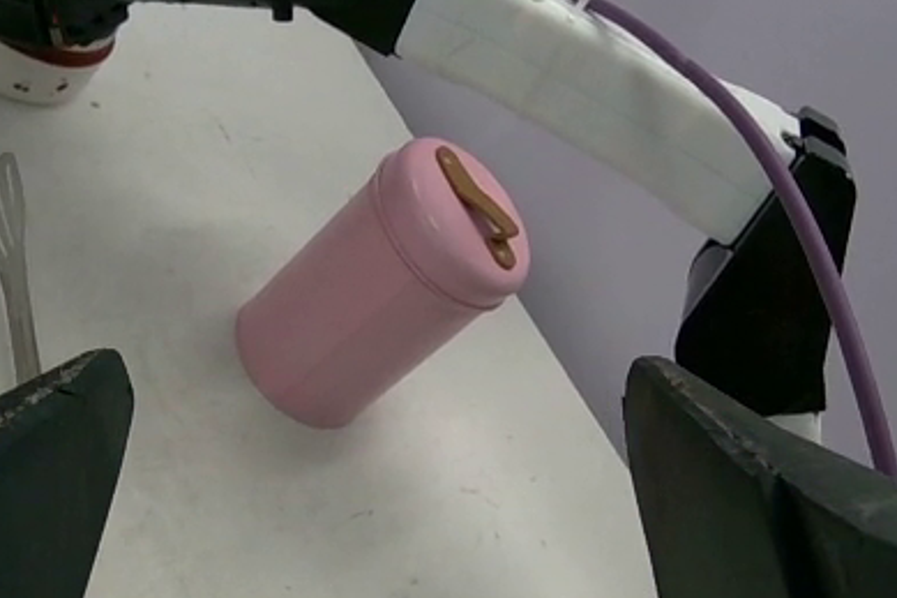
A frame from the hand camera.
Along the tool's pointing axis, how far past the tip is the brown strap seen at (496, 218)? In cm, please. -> Close to 26.8 cm.
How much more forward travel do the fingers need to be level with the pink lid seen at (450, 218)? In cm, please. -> The pink lid seen at (450, 218): 25.5 cm.
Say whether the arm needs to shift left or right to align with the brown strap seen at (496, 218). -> I'd say right.
